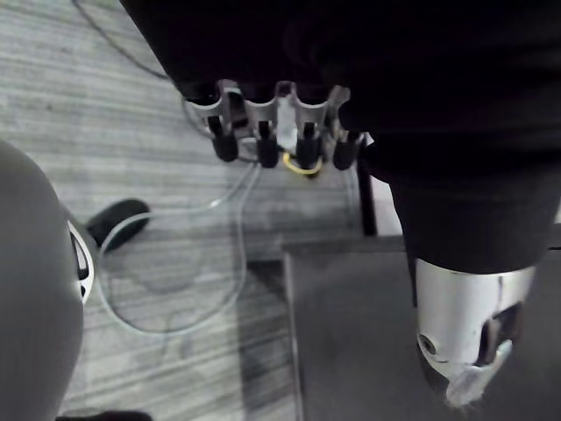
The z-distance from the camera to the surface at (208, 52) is 6.2 centimetres.
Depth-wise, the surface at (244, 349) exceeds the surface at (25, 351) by 50.0 centimetres.
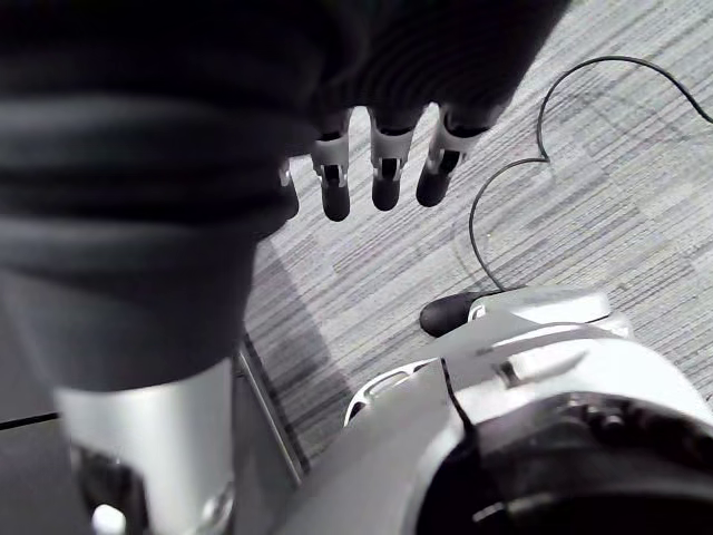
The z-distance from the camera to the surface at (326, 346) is 66.9 centimetres.
